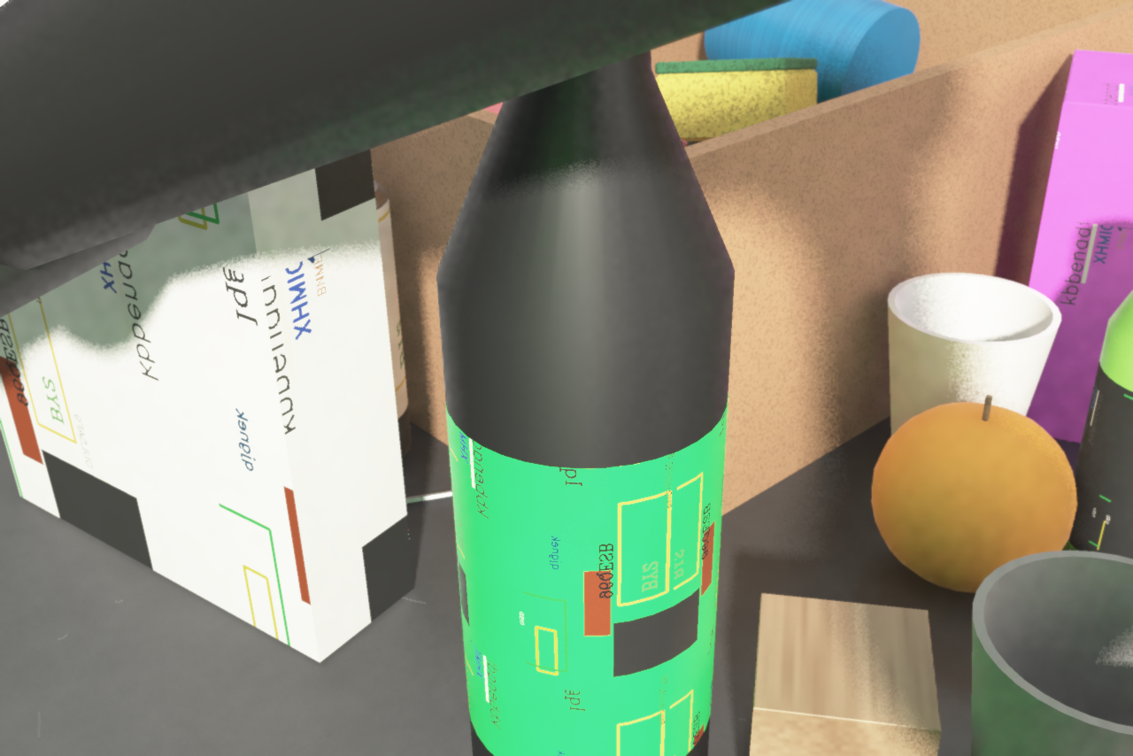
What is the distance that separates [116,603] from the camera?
1.590ft

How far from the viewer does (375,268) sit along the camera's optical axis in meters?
0.417

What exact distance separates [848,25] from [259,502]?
0.444 m

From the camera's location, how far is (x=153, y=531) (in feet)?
1.599

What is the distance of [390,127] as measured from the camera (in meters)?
0.178

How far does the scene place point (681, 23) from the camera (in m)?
0.140

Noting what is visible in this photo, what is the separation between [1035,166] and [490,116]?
0.976ft

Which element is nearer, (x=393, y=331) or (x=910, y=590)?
(x=910, y=590)

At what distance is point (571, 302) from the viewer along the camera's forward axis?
0.902ft

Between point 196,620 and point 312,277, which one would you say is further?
point 196,620

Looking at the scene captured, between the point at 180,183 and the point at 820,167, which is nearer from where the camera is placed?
the point at 180,183

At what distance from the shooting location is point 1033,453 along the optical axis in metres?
0.449

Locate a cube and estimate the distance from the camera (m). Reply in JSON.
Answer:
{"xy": [843, 680], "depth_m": 0.364}

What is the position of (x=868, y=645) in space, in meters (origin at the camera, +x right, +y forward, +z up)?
(0.095, 0.377, -0.084)

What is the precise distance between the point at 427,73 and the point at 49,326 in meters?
0.361

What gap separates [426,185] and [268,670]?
0.692 ft

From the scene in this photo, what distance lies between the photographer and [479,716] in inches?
14.14

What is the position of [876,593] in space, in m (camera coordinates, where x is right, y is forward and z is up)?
(0.124, 0.482, -0.086)
